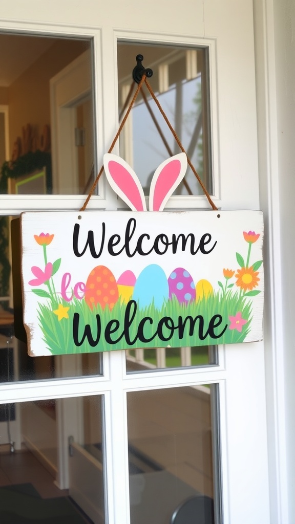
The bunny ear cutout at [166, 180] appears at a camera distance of 151.8 centimeters.
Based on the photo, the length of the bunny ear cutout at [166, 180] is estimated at 11.0 centimeters.
